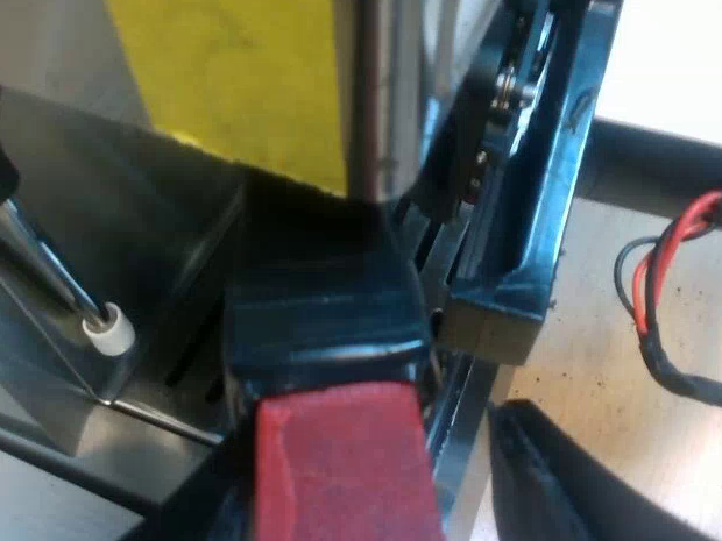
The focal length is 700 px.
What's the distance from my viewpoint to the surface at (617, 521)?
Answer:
Maybe 77 mm.
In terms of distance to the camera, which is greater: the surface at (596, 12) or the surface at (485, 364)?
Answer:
It would be the surface at (485, 364).
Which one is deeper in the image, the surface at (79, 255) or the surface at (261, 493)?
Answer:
The farther one is the surface at (79, 255).
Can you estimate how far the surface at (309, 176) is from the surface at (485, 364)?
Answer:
About 198 mm, straight-line.
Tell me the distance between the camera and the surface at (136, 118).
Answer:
Close to 84 mm.
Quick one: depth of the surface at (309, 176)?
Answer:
Roughly 77 mm from the viewpoint.
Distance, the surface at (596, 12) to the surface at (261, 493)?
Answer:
About 124 mm, straight-line.
